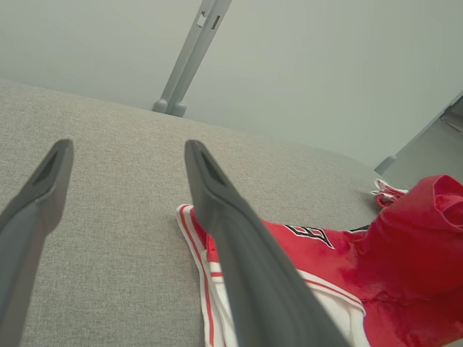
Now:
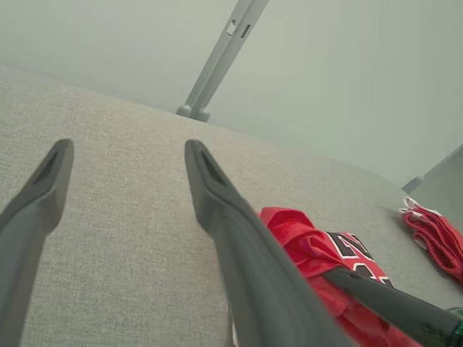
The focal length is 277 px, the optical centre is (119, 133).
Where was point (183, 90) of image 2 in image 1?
[158, 84]
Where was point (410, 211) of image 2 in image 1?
[381, 193]
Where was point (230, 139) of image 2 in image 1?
[203, 132]
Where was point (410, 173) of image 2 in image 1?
[382, 153]
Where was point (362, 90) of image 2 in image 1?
[332, 75]
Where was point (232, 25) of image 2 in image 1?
[202, 17]
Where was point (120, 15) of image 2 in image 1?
[86, 11]
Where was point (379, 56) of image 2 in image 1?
[346, 41]
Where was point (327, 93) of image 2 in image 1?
[298, 80]
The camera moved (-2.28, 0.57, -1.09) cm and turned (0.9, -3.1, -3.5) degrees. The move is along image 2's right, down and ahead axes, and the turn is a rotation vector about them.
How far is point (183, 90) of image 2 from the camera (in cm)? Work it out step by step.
Same point in image 1: (158, 84)
Lens distortion: small
With the camera's turn undone = (158, 84) rotated by (-0.9, 3.1, 3.5) degrees = (176, 91)
Shift in x = 176 - 183 = -7 px, too small to triangulate
Estimated depth ~ 71.4 cm
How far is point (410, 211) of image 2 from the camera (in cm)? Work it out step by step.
Same point in image 1: (381, 193)
Lens distortion: too large to triangulate
Estimated depth ~ 40.7 cm
